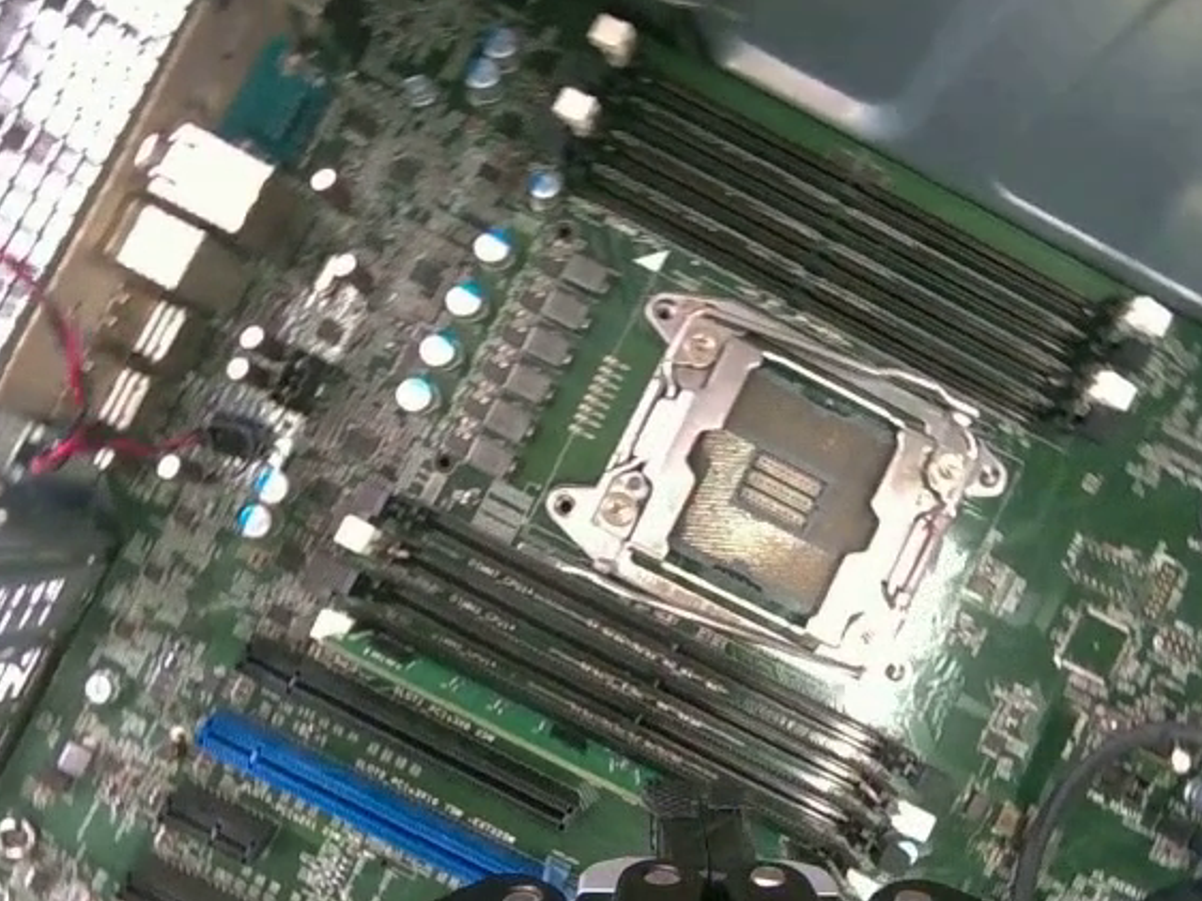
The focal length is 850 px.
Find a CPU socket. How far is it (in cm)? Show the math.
Location: (777, 495)
Endpoints: (723, 623), (833, 349)
Apparent size = √((833 - 723)² + (623 - 349)²) = 295 px
Actual size ≈ 7.5 cm
Depth = focal length · actual size / apparent size = 850 · 7.5 / 295 = 21.6 cm
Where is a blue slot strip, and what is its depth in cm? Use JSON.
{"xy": [236, 741], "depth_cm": 20.2}
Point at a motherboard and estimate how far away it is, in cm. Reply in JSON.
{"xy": [653, 452], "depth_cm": 21.0}
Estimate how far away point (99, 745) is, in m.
0.211
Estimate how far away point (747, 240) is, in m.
0.219
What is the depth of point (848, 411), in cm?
21.9
